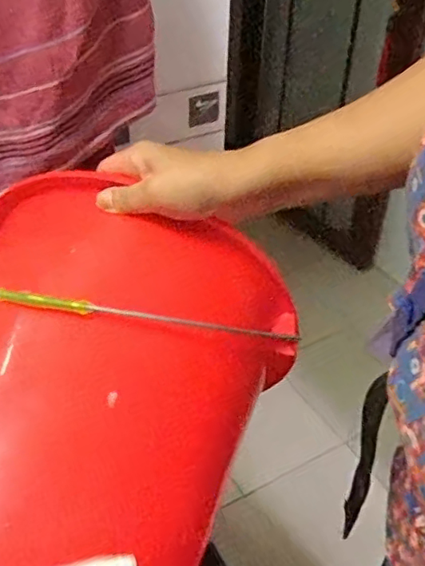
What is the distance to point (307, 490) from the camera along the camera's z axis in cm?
144.8

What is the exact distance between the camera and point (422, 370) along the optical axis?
0.290m

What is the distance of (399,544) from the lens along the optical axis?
45.6cm

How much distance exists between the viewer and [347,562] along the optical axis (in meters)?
1.317

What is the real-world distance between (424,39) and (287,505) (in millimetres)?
1183

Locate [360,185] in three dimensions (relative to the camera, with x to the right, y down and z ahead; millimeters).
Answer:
(108, -75, 435)

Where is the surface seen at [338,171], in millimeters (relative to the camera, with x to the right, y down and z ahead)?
(90, -85, 424)

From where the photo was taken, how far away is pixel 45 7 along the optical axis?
0.484 m

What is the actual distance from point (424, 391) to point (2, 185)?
0.452 metres

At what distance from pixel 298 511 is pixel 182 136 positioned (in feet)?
3.156

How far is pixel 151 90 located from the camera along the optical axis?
2.013 ft

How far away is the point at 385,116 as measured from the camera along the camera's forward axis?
0.419 m

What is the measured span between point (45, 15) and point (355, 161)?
0.309 meters

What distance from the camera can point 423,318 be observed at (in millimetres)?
292

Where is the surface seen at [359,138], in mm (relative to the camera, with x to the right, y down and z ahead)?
(105, -108, 420)

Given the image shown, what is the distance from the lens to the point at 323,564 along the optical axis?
1.314 meters

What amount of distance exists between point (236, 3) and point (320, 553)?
1.137 metres
